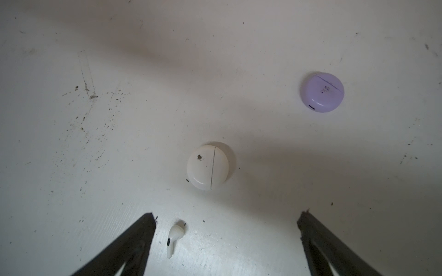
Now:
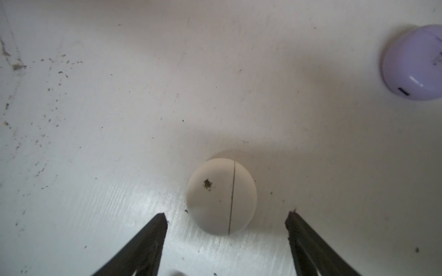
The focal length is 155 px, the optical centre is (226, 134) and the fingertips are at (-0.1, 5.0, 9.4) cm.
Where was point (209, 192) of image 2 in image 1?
[200, 162]
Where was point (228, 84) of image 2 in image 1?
[214, 105]
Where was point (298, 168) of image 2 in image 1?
[255, 153]
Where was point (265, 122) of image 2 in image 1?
[235, 126]
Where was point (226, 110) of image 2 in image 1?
[213, 119]
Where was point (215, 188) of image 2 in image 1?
[204, 159]
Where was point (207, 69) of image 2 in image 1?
[202, 96]
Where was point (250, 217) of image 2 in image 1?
[224, 179]
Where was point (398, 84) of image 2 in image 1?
[308, 103]
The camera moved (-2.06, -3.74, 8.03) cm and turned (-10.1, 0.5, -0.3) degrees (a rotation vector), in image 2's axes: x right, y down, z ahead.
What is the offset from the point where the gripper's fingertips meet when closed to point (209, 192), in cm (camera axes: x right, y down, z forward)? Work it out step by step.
Same point in image 1: (200, 162)
Lens distortion: small
With the camera's turn undone = (200, 162) rotated by (10.1, -0.5, 0.3) degrees = (199, 134)
Shift in y = 134 - 192 = -58 px
Pixels from centre = 134 - 134 = 0 px
Depth = (focal length * move down - pixels from centre * move ahead) / shift = (155 * (-3.74) - 0 * 8.03) / (-58) = (-579.7 - 0) / (-58) = -579.7 / (-58) = 10.0 cm
Right of the camera: about -1.1 cm
Down from the camera: about 3.5 cm
Offset = (right, down, depth) - fingertips = (-1.1, 3.5, 10.0) - (-0.1, 5.0, 9.4) = (-1.0, -1.5, 0.6) cm
Would the fingertips close on that exact spot? maybe
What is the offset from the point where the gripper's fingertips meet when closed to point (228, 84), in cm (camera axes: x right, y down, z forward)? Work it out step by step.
Same point in image 1: (214, 105)
Lens distortion: small
With the camera's turn undone = (214, 105) rotated by (10.1, -0.5, 0.3) degrees = (212, 75)
Shift in x = 212 - 228 = -16 px
Pixels from centre = 212 - 226 = -14 px
Depth = (focal length * move right - pixels from centre * move ahead) / shift = (155 * (-2.06) - (-14) * 8.03) / (-16) = (-319.3 - (-112.42)) / (-16) = -206.88 / (-16) = 12.9 cm
Right of the camera: about 0.1 cm
Down from the camera: about -3.8 cm
Offset = (right, down, depth) - fingertips = (0.1, -3.8, 12.9) - (-0.1, 5.0, 9.4) = (0.2, -8.8, 3.5) cm
Would the fingertips close on that exact spot? no
